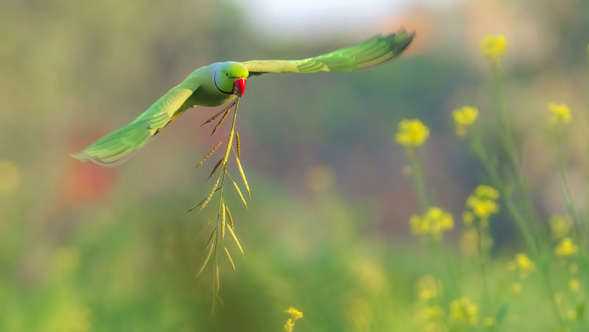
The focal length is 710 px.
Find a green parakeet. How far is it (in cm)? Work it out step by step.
Position in the image: (228, 89)
Edges: (72, 155), (412, 32)
Apparent span = sqrt((412 - 72)^2 + (155 - 32)^2) = 362 px
Actual span ≈ 39.7 cm
Distance from the camera = focal length * actual span / apparent span = 710 * 39.7 / 362 = 77.9 cm
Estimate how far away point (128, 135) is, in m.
0.741
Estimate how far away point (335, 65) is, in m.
0.839
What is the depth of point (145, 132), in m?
0.743
